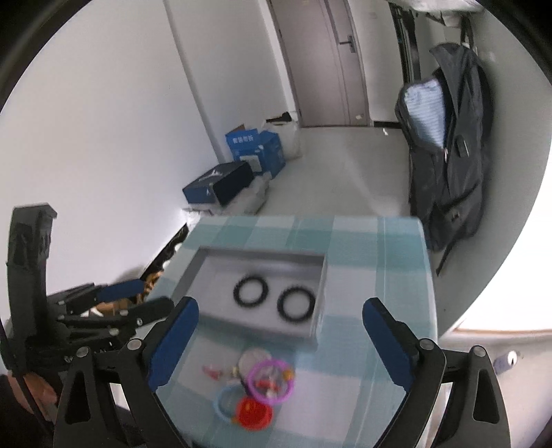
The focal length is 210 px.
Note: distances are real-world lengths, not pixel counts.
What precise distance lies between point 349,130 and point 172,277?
2.27 metres

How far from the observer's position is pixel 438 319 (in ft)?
1.60

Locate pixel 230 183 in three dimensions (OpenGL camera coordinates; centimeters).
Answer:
(-27.2, 29.5, -108.2)

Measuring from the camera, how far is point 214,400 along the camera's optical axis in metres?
0.18

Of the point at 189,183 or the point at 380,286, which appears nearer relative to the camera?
the point at 380,286

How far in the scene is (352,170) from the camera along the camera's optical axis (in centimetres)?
134.4

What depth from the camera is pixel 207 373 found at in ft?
0.71

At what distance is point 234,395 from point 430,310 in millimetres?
254

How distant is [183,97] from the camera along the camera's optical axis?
0.95m

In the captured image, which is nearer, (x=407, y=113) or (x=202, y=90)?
(x=407, y=113)

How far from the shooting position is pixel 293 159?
1.64 meters

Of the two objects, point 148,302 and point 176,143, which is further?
point 176,143

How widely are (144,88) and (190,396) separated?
1254 mm

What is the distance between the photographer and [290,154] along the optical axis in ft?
5.22

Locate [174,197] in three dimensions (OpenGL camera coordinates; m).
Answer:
(-0.602, 0.234, -1.070)

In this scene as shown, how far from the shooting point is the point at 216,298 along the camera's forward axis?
0.30m

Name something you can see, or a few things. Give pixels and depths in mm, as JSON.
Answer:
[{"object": "white disc", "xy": [252, 360], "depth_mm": 219}]

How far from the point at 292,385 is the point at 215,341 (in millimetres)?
118
